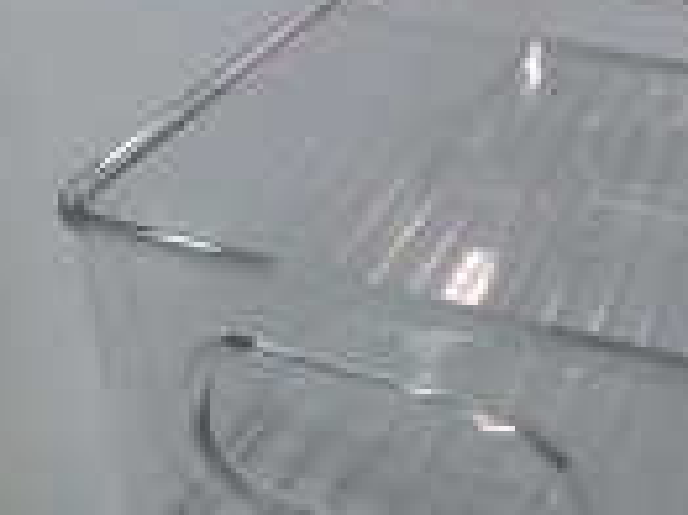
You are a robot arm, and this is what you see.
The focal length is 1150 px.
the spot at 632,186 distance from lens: 30.3 centimeters
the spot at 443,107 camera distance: 30.5 centimeters
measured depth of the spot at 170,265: 15.5 centimeters
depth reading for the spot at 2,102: 35.4 centimeters
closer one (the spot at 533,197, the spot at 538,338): the spot at 538,338
